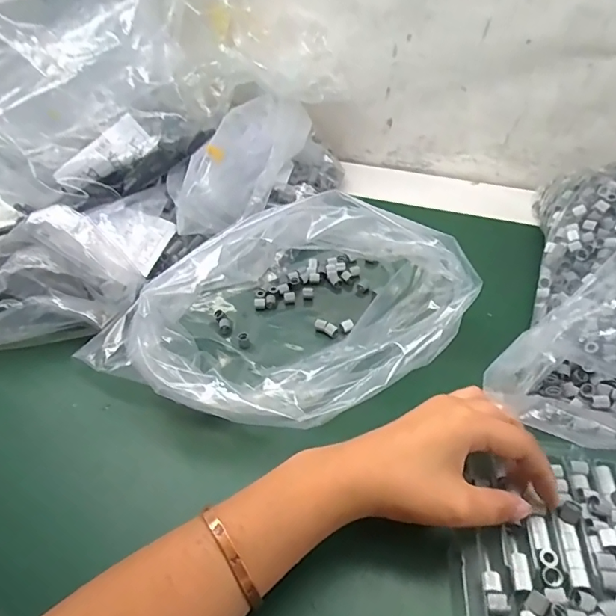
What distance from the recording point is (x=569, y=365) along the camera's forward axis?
1.145 ft

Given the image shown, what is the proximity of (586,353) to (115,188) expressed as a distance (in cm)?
42.4

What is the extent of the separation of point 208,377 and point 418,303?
7.10 inches

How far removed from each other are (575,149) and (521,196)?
0.066m

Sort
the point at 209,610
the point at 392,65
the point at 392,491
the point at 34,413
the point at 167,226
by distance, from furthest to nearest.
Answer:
the point at 392,65 > the point at 167,226 > the point at 34,413 > the point at 392,491 > the point at 209,610

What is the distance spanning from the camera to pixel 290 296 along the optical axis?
0.435 meters

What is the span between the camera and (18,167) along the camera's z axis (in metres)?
0.445

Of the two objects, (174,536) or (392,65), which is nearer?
(174,536)

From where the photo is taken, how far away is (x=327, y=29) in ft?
1.784

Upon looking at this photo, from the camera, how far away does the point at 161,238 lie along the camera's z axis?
443 mm

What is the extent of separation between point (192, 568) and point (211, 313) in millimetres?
235

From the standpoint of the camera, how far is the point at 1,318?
381 mm

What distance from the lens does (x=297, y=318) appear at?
0.422 metres

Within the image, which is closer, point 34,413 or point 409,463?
point 409,463

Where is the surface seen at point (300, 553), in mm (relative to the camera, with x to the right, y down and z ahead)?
(-4, 125, 247)

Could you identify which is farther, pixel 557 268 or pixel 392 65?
pixel 392 65

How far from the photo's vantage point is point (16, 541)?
0.341 meters

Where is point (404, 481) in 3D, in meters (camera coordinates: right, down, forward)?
(0.048, 0.087, 0.245)

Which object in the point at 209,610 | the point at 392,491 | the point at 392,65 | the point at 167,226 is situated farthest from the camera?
the point at 392,65

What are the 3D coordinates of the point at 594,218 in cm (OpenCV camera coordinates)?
(23.3, -7.2, 41.1)

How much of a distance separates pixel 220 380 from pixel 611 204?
344 millimetres

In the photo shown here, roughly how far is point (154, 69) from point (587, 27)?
40.0 centimetres

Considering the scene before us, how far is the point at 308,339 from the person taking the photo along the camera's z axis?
40.2cm
